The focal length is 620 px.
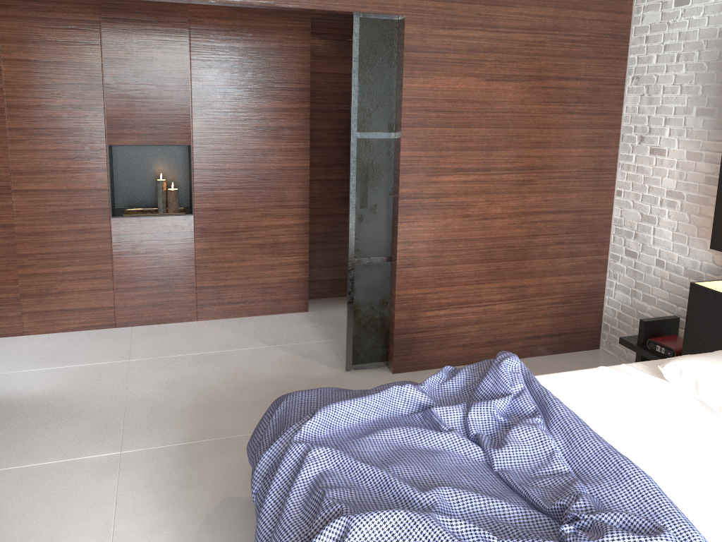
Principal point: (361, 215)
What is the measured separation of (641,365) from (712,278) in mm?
810

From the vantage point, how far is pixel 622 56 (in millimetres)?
3896

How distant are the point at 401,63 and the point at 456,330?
1.66 m

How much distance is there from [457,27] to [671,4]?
125cm

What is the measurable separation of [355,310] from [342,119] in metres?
1.82

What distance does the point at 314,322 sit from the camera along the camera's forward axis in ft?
15.3

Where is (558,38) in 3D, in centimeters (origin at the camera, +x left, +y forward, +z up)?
(-119, 373, 106)

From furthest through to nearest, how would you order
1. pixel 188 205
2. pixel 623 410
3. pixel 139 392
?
pixel 188 205 → pixel 139 392 → pixel 623 410

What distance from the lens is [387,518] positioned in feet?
5.04

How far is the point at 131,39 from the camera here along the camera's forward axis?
414 centimetres

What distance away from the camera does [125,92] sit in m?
4.18

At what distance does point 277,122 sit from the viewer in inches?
178

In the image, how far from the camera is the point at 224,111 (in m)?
4.40

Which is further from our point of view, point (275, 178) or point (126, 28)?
point (275, 178)

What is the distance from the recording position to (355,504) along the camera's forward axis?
66.8 inches

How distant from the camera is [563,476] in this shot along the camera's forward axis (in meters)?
1.85

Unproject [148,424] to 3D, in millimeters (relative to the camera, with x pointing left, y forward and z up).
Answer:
(1076, 3152, -1057)

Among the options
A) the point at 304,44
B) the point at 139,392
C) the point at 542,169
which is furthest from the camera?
the point at 304,44

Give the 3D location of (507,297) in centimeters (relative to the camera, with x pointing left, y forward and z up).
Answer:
(-93, 395, -52)

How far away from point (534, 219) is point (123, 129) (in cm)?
279

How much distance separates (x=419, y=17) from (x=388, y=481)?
250 cm

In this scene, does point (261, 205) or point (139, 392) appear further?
point (261, 205)

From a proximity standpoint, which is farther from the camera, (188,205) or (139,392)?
(188,205)
